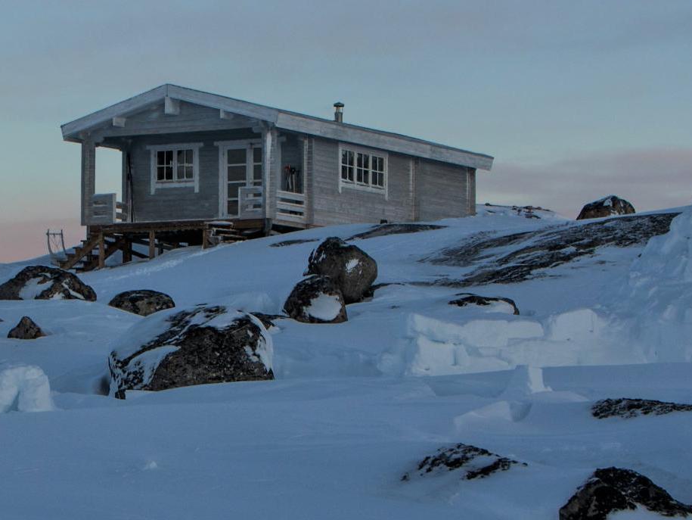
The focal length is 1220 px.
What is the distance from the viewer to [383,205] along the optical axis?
32810 millimetres

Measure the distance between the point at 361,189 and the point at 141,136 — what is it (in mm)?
5894

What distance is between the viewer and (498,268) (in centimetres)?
1896

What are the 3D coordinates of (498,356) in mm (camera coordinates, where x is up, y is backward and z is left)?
(-850, -11047, -1339)

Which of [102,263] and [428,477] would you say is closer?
[428,477]

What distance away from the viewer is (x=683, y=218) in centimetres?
1268

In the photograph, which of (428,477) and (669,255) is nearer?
(428,477)

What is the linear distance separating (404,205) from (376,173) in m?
1.29

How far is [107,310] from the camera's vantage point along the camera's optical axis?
15.0 m

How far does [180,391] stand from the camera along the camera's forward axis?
9408 mm

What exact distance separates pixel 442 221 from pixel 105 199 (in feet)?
27.2

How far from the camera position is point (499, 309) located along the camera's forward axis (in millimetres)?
14147

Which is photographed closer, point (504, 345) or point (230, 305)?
point (504, 345)

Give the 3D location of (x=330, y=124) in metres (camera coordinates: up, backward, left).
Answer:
(3.38, -30.58, 0.38)

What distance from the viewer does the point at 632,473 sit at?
4976 mm

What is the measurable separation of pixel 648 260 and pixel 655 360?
166cm

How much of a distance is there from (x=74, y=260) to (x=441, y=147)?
10.6 m

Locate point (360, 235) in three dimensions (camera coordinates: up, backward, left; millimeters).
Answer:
(506, -24879, -284)

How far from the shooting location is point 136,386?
388 inches

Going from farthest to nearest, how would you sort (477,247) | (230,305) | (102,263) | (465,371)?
1. (102,263)
2. (477,247)
3. (230,305)
4. (465,371)

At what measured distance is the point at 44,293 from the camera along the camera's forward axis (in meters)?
16.7

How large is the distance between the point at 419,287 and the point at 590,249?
3151mm

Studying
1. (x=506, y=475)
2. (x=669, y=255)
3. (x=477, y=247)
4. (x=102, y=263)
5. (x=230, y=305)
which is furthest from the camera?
(x=102, y=263)
